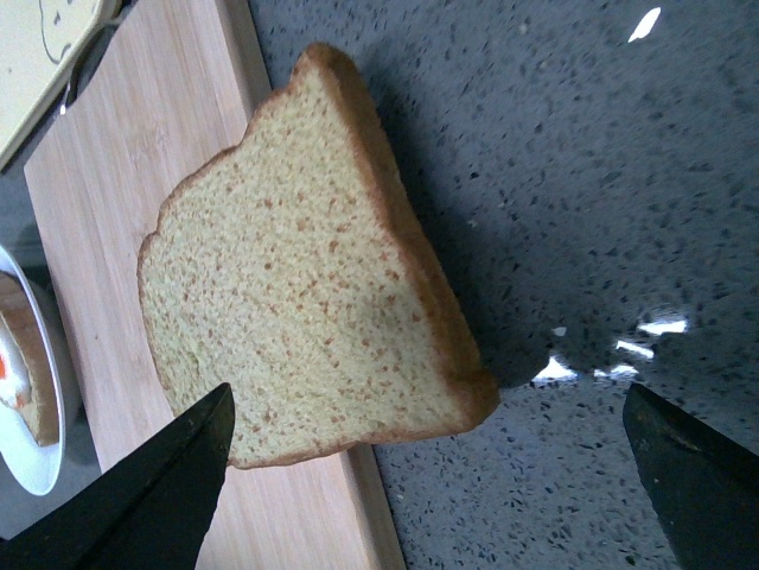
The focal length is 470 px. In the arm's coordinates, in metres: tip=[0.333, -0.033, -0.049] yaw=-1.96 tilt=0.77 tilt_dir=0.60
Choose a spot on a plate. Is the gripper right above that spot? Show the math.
Plate: pixel (32, 463)
Going straight down, the gripper lands at: (465, 373)
Offset right in the image ≈ -0.363 m
Offset up in the image ≈ -0.149 m
Image right, in the arm's axes = (cos(yaw), sin(yaw)) = (cos(-1.96), sin(-1.96)) = (-0.379, -0.925)
Image up, in the arm's axes = (-sin(yaw), cos(yaw)) = (0.925, -0.379)
Move = offset right × image right + offset up × image up = -0.363 × (-0.379, -0.925) + (-0.149) × (0.925, -0.379) = (0.000, 0.392) m
Target = tip + move = (0.333, -0.033) + (0.000, 0.392) = (0.333, 0.359) m
Distance to move = √(0.000² + 0.392²) = 0.392 m
Lined up (within 0.02 m)? 0.392 ≥ 0.02, so no
